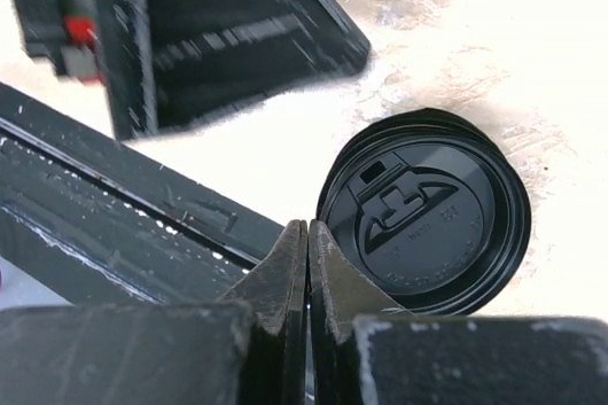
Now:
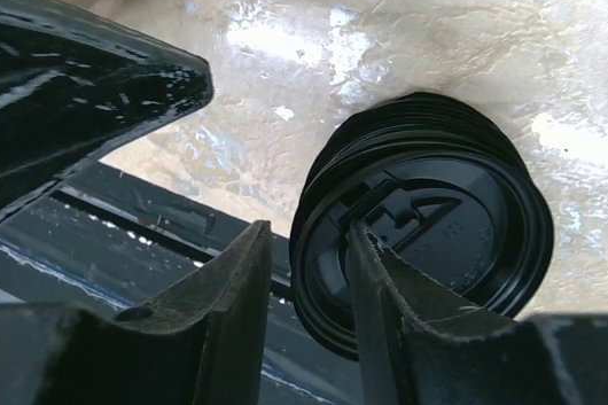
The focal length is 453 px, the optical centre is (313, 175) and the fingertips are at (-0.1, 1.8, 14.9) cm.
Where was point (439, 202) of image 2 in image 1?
[441, 186]
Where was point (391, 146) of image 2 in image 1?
[405, 130]
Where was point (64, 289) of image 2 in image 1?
[88, 273]
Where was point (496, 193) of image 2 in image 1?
[486, 186]
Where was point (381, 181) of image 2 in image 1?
[395, 165]
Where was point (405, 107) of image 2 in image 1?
[416, 114]
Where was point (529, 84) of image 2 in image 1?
[517, 111]
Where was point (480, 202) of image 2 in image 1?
[473, 192]
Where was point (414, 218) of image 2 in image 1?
[419, 197]
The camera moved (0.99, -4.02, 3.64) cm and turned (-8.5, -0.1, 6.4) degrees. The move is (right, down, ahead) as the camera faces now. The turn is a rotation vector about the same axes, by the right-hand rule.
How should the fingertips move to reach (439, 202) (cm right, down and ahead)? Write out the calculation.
Match in image 1: (441, 186)
Lens distortion: small
Without the rotation = (441, 186) rotated by (8.5, 0.1, -6.4) degrees = (440, 104)
Parallax in y = 104 − 202 = -98 px
Pixels from centre = 104 − 175 = -71 px
Depth = (focal length × move down − pixels from centre × move ahead) ÷ parallax = (453 × (-4.02) − (-71) × 3.64) ÷ (-98) = (-1821.06 − (-258.44)) ÷ (-98) = -1562.62 ÷ (-98) = 15.9 cm
Right of the camera = (x − centre x) × depth ÷ focal length = (439 − 313) × 15.9 ÷ 453 = 4.4 cm
Down from the camera = (y − centre y) × depth ÷ focal length = (202 − 175) × 15.9 ÷ 453 = 0.9 cm
From the fingertips = (right, down, depth) − fingertips = (4.4, 0.9, 15.9) − (-0.1, 1.8, 14.9) = (4.5, -0.9, 1.0) cm
Between the fingers? maybe
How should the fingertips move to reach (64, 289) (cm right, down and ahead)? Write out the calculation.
Match in image 1: (88, 273)
Lens distortion: small
Without the rotation = (88, 273) rotated by (8.5, 0.1, -6.4) degrees = (103, 228)
Parallax in y = 228 − 289 = -61 px
Pixels from centre = 228 − 175 = 53 px
Depth = (focal length × move down − pixels from centre × move ahead) ÷ parallax = (453 × (-4.02) − 53 × 3.64) ÷ (-61) = (-1821.06 − 192.92) ÷ (-61) = -2013.98 ÷ (-61) = 33.0 cm
Right of the camera ≈ -18.3 cm
Down from the camera ≈ 8.4 cm
From the fingertips = (right, down, depth) − fingertips = (-18.3, 8.4, 33.0) − (-0.1, 1.8, 14.9) = (-18.2, 6.6, 18.1) cm
Between the fingers? no
